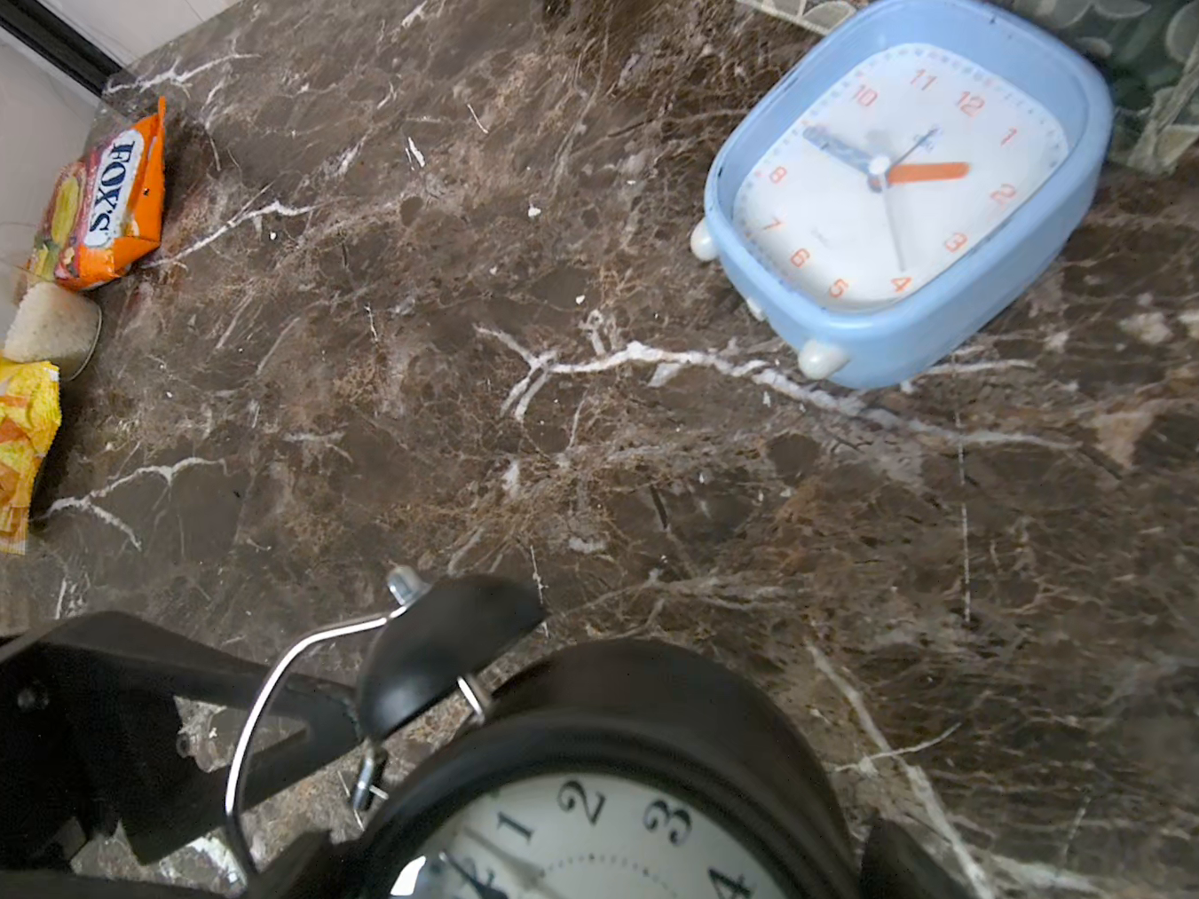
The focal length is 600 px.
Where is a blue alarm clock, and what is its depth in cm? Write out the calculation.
Position in the image: (906, 179)
Edges: (797, 66), (1020, 293)
Apparent span = sqrt((1020 - 797)^2 + (293 - 66)^2) = 318 px
Actual span: about 9.4 cm
Distance = focal length * actual span / apparent span = 600 * 9.4 / 318 = 17.7 cm
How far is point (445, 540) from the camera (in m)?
0.260
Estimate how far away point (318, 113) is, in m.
0.388
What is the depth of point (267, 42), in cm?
44.4
